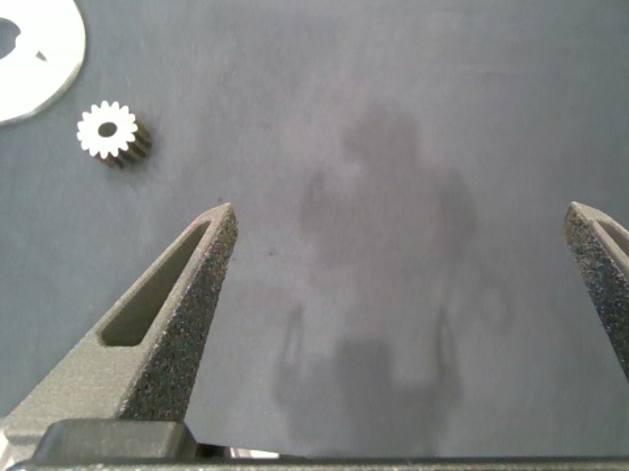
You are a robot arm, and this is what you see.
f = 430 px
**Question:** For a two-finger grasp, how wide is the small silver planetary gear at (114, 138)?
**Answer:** about 4 centimetres

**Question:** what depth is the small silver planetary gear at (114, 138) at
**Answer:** about 30 centimetres

